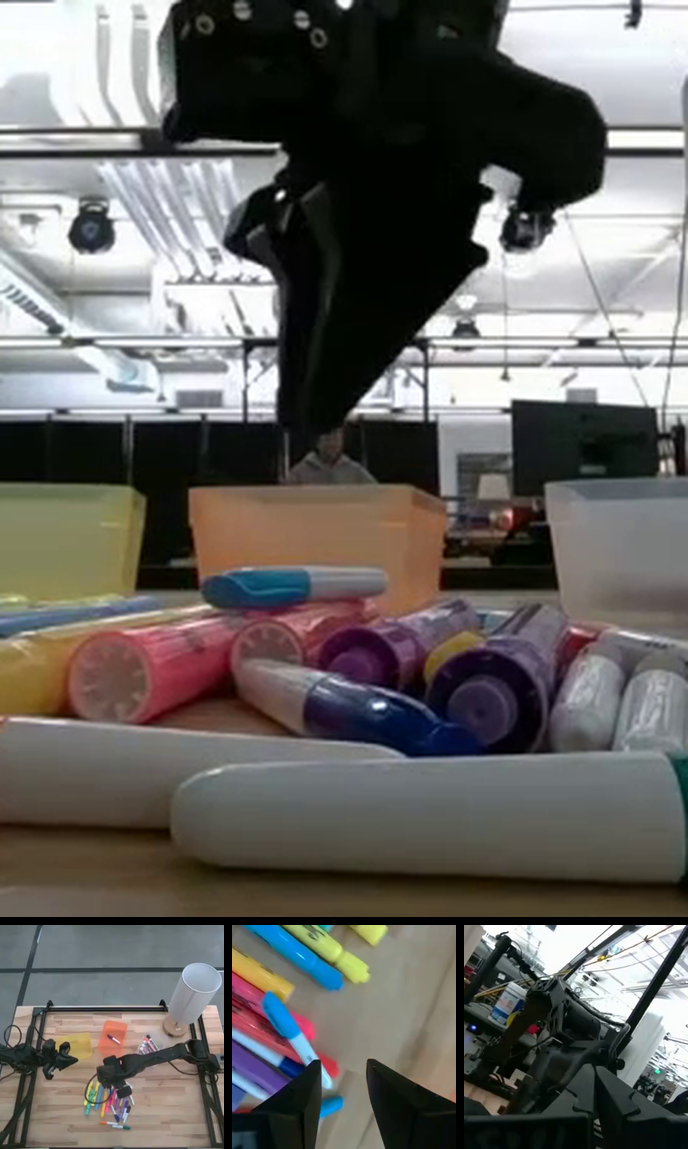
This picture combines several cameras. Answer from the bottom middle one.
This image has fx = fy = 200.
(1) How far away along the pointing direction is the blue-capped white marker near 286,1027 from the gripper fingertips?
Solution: 1.7 in
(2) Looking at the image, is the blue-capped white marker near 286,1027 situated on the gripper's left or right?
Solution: left
